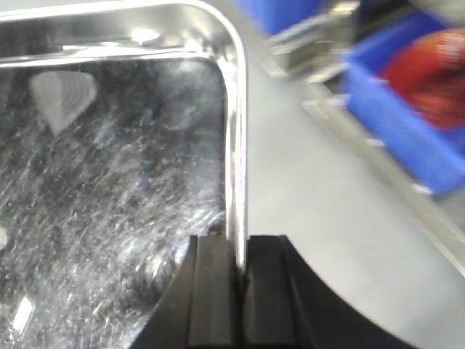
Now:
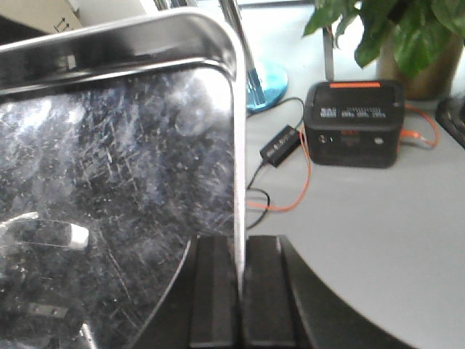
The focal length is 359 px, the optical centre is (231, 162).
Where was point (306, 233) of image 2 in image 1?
[270, 167]
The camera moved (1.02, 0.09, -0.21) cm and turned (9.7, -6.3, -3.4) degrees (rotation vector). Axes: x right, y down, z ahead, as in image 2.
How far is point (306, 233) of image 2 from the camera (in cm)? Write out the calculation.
Match in image 1: (270, 167)
Lens distortion: small
Without the rotation = (270, 167) rotated by (-9.7, 6.3, 3.4) degrees = (309, 233)
Parallax in x = 309 − 306 = 3 px, too small to triangulate
Depth by eye ≈ 101.6 cm
